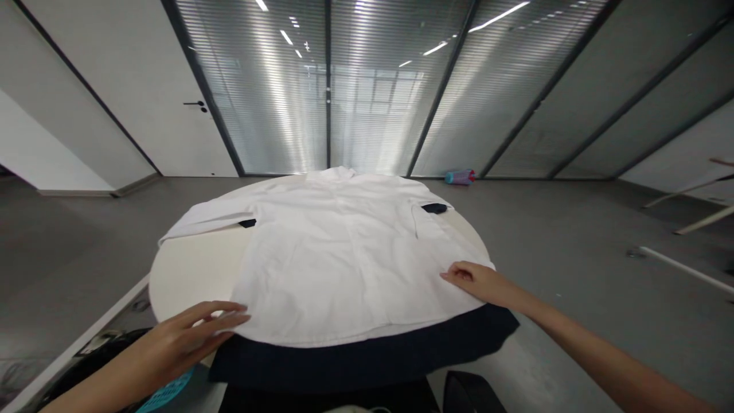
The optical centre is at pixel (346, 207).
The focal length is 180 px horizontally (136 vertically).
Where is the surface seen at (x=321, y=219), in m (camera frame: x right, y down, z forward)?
(-0.065, 0.043, 0.476)

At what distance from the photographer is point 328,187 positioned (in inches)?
24.65

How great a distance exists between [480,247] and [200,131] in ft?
8.408

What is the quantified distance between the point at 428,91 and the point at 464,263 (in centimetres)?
227.4

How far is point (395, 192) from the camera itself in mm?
620

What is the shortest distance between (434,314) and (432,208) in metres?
0.383

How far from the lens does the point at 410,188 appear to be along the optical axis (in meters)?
0.656

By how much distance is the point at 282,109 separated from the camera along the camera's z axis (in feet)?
10.407

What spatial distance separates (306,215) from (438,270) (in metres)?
0.341

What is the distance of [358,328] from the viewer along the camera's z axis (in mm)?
266

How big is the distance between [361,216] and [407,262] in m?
0.189

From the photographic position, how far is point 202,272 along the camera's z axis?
351 mm

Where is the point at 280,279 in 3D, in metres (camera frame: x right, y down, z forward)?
(-0.120, 0.177, 0.334)

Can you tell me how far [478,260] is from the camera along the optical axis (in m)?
0.398

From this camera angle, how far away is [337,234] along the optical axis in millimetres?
440

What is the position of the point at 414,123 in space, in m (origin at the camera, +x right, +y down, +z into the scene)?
(0.773, -1.230, 2.038)

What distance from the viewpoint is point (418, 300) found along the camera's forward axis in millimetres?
298
